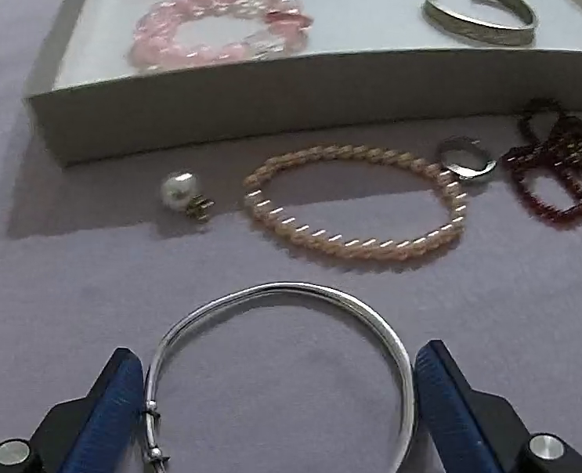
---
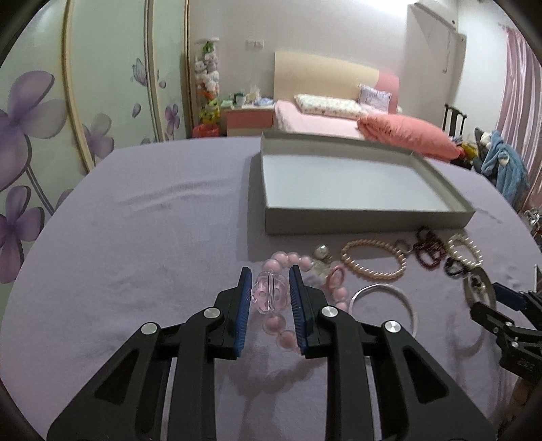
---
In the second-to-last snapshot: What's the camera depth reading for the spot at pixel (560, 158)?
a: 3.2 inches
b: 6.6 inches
b
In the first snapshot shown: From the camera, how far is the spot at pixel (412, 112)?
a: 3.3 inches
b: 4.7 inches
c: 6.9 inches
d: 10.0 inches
c
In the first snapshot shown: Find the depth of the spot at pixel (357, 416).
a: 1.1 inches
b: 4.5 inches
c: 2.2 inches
b
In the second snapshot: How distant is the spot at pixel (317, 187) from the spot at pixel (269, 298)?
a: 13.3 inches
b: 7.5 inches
b
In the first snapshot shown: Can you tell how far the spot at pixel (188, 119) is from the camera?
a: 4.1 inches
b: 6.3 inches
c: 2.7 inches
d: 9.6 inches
b
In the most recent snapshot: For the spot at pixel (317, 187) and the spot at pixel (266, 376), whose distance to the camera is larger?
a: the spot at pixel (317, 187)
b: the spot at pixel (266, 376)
a
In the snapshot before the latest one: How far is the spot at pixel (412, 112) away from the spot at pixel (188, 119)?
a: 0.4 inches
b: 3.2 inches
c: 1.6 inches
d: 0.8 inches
b
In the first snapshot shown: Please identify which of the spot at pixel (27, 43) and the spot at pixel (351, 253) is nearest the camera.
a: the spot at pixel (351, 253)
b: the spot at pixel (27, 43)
a
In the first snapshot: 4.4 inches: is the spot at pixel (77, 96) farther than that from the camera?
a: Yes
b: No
a
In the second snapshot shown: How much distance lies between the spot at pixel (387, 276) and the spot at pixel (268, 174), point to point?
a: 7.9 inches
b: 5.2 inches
a
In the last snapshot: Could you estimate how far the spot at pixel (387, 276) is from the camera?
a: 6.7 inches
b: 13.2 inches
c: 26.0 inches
a
